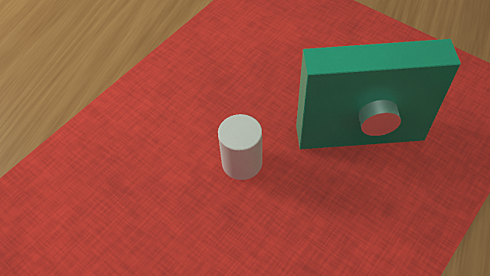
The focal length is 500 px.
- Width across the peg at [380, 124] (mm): 25 millimetres
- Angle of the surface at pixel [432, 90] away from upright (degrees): 0 deg
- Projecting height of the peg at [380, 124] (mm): 10 millimetres
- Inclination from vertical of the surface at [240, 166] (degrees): 0 deg
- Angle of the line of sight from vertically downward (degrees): 34 deg
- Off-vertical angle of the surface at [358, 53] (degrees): 90 deg
